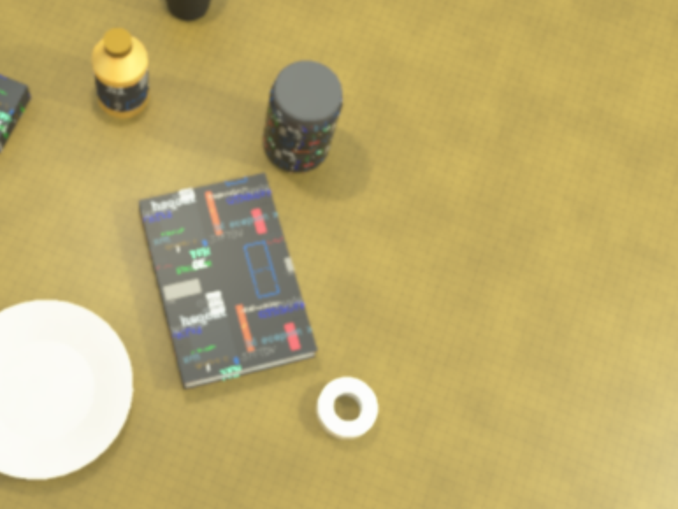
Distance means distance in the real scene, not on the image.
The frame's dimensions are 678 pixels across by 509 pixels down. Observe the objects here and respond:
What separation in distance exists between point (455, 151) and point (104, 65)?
40.8 centimetres

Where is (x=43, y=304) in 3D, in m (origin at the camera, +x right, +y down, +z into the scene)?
(-0.305, 0.052, 1.072)

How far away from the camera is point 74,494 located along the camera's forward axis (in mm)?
1031

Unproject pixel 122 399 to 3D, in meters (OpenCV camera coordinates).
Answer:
(-0.217, 0.146, 1.053)

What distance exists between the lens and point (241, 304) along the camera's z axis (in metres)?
1.094

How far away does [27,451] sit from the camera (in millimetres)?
1028

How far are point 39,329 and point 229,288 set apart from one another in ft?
0.656

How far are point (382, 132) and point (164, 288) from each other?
0.316 metres

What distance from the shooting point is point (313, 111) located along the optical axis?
106.6cm

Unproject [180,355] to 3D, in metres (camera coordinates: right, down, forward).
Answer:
(-0.161, 0.103, 1.067)

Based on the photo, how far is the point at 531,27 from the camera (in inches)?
50.83

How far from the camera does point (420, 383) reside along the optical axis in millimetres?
1119

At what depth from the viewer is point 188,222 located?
1117mm

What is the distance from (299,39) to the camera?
1242mm

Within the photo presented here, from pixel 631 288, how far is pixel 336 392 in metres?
0.354

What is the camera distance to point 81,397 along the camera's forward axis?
41.72 inches
